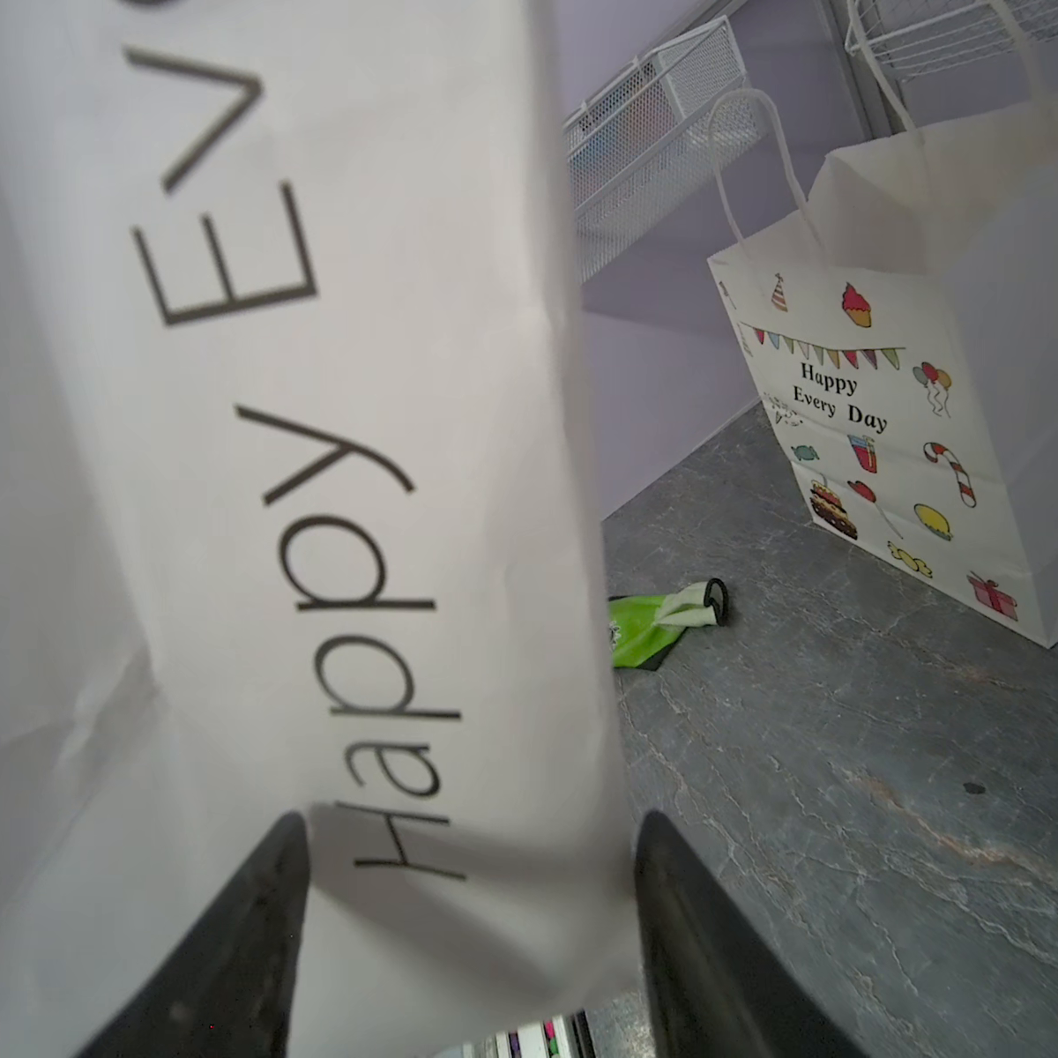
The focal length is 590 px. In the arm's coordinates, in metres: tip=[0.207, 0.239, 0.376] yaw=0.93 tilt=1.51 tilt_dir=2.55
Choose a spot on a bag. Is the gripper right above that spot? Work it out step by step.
Bag: at (975, 321)
Where the gripper would land: (469, 852)
Offset right in the picture ≈ 0.210 m
Offset up in the picture ≈ 0.244 m
Picture right, in the arm's axes = (cos(yaw), sin(yaw)) = (cos(0.93), sin(0.93)) = (0.598, 0.802)
Picture up, in the arm's axes = (-sin(yaw), cos(yaw)) = (-0.802, 0.598)
Move = offset right × picture right + offset up × picture up = 0.210 × (0.598, 0.802) + 0.244 × (-0.802, 0.598) = (-0.070, 0.314) m
Target = tip + move = (0.207, 0.239) + (-0.070, 0.314) = (0.137, 0.553) m
Length of the move = √((-0.070)² + 0.314²) = 0.322 m
Lined up (within 0.02 m)? 0.322 ≥ 0.02, so no
